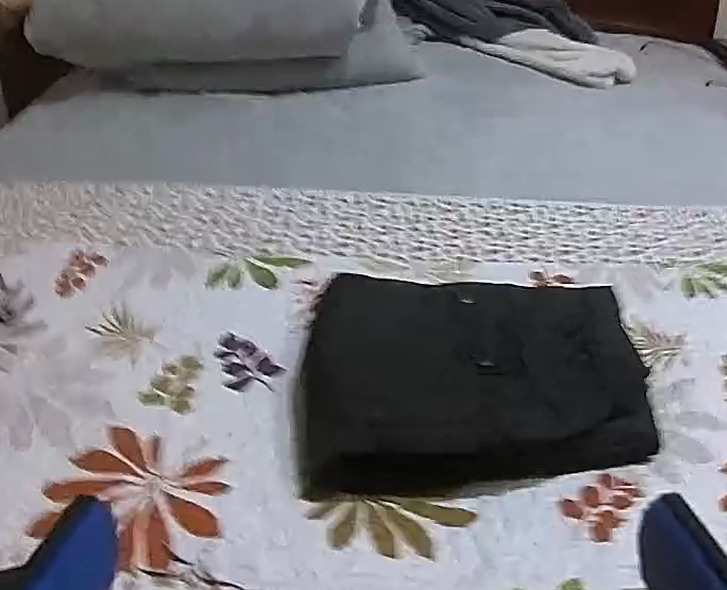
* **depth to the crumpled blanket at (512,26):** 154.5 centimetres
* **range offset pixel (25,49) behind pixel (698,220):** 84.4 centimetres
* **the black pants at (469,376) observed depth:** 64.0 centimetres
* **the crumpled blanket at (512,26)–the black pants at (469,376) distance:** 121.8 centimetres
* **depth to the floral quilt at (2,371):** 65.1 centimetres
